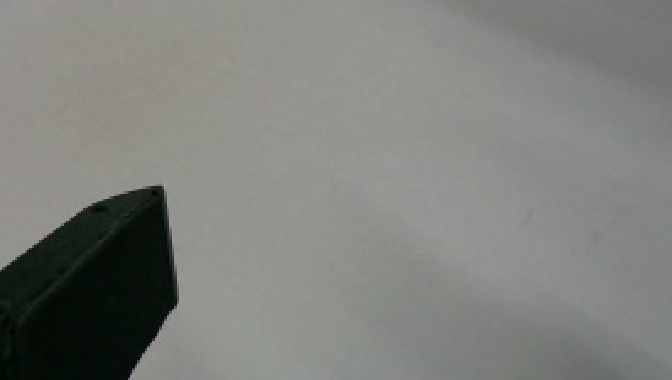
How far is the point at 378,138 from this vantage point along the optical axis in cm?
17.9

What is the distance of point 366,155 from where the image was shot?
0.176m

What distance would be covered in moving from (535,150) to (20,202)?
18.3 centimetres

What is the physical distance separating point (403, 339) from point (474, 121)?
2.98 inches

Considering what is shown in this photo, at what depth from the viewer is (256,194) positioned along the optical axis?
179 mm

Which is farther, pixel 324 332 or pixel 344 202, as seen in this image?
pixel 344 202

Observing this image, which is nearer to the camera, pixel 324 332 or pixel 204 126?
pixel 324 332

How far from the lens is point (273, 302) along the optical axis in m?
0.154

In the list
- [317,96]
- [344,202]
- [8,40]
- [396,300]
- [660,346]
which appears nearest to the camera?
[660,346]

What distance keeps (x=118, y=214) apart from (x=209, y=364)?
83 mm

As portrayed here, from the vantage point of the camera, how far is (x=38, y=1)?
29.3cm

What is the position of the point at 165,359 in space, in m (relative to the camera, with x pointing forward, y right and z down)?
(0.153, -0.047, 0.046)

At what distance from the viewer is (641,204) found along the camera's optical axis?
14.2 centimetres

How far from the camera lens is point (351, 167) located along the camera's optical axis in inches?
6.89

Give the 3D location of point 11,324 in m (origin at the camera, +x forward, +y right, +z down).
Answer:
(0.059, -0.034, 0.014)

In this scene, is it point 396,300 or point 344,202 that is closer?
point 396,300

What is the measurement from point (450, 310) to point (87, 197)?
134mm

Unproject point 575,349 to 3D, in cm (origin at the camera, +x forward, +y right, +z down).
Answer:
(12.6, 5.8, 3.9)

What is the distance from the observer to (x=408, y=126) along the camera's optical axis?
0.179m

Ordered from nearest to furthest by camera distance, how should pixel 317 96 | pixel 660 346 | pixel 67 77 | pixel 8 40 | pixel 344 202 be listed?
pixel 660 346 < pixel 344 202 < pixel 317 96 < pixel 67 77 < pixel 8 40

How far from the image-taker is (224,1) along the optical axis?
0.819ft

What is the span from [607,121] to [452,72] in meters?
0.056

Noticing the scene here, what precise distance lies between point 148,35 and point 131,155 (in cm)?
7.3
